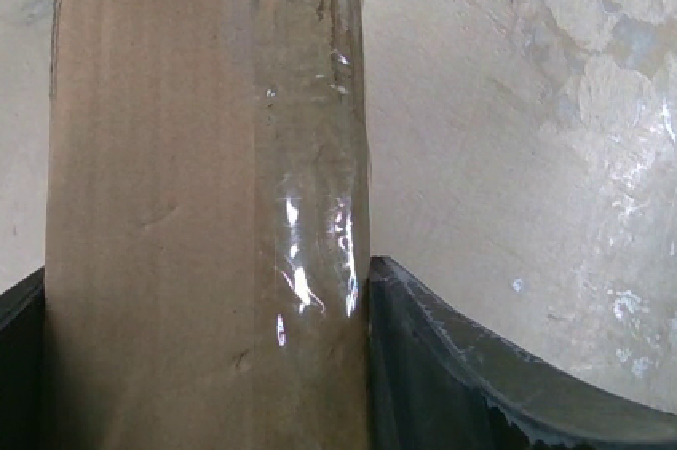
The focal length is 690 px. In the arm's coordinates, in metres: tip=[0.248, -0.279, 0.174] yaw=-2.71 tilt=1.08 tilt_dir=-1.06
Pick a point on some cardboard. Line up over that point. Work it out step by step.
Cardboard: pixel (206, 248)
Spot straight below the gripper: (224, 270)
Error right in the image ≈ 0.003 m
Error up in the image ≈ 0.001 m
Image right, in the arm's axes = (cos(yaw), sin(yaw)) = (cos(-2.71), sin(-2.71)) = (-0.908, -0.418)
Image up, in the arm's axes = (-sin(yaw), cos(yaw)) = (0.418, -0.908)
Move = error right × image right + error up × image up = 0.003 × (-0.908, -0.418) + 0.001 × (0.418, -0.908) = (-0.002, -0.002) m
Goal = tip + move = (0.248, -0.279) + (-0.002, -0.002) = (0.246, -0.281) m
Distance to move = √((-0.002)² + (-0.002)²) = 0.003 m
Lined up already (within 0.02 m)? 0.003 < 0.02, so yes
